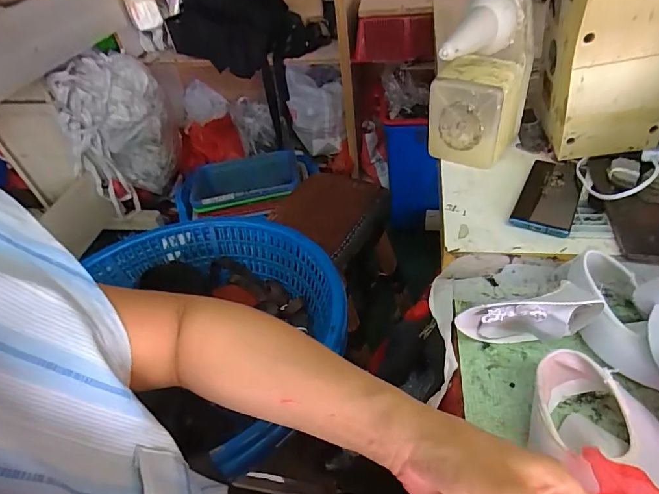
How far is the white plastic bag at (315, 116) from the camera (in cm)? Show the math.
Endpoints: (312, 64), (320, 157)
Actual size: about 38.2 cm
Size in pixels = sqrt((320 - 312)^2 + (157 - 64)^2) = 93 px
Focal length: about 400 px
Depth = focal length * actual size / size in pixels = 400 * 38.2 / 93 = 164.3 cm
